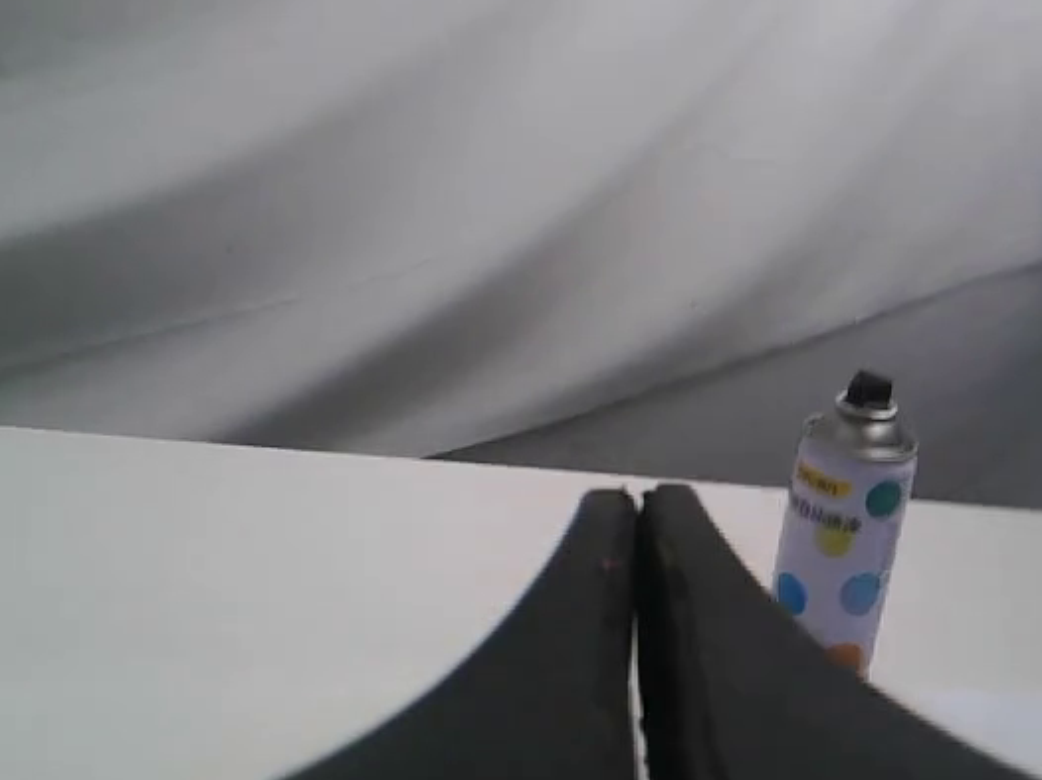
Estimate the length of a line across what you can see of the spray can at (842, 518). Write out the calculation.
Real size ~ 5.8 cm
Opposite edges: (785, 505), (899, 532)
Size in pixels = sqrt((899 - 785)**2 + (532 - 505)**2) = 117 px
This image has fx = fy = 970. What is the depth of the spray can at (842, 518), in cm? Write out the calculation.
Depth = focal length * real size / size in pixels = 970 * 5.8 / 117 = 48.1 cm
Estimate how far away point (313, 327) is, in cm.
92.8
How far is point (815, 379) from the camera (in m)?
1.030
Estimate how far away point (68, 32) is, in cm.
84.1
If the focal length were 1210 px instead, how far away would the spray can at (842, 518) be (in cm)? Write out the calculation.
Depth = focal length * real size / size in pixels = 1210 * 5.8 / 117 = 60.0 cm
